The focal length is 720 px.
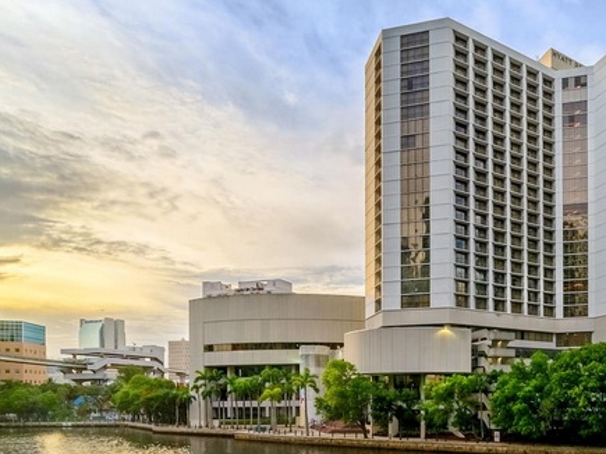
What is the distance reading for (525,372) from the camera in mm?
77230

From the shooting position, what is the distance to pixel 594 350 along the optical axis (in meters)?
71.7

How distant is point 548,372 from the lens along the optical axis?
74841 millimetres

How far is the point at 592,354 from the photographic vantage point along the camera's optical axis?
71.3 m

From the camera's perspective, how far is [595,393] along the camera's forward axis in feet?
231

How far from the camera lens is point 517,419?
73686mm

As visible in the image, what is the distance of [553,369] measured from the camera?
74337mm

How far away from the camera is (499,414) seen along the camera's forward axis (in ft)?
248

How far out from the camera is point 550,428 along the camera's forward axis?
77.0 metres

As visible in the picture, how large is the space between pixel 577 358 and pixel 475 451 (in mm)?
15118

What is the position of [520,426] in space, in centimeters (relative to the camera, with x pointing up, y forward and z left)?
(-2033, 7294, -2213)

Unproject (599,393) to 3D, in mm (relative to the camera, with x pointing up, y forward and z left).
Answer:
(-16421, 70683, -29306)

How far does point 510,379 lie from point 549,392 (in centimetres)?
516

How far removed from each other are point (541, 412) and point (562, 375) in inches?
187

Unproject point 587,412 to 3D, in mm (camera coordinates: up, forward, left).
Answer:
(-18475, 71193, -28266)
